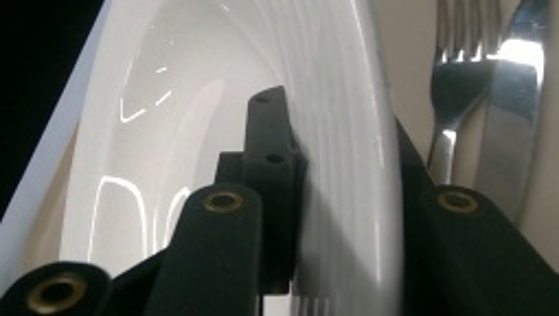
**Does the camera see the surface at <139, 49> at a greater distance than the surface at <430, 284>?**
Yep.

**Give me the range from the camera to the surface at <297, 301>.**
81mm.

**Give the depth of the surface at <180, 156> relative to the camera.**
186mm.

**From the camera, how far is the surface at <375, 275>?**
64mm.

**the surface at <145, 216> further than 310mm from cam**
Nope.

